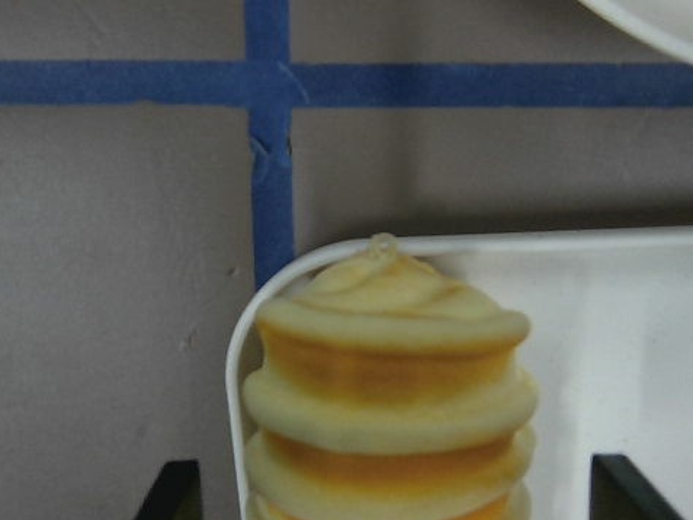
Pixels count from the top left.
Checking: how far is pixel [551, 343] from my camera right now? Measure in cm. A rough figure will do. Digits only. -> 17
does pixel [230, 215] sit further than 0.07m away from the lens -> Yes
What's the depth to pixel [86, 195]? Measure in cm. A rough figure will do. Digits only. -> 16
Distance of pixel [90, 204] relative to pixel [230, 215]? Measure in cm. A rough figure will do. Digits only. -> 3
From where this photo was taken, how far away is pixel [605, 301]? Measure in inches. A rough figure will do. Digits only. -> 7
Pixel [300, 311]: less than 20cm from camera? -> Yes
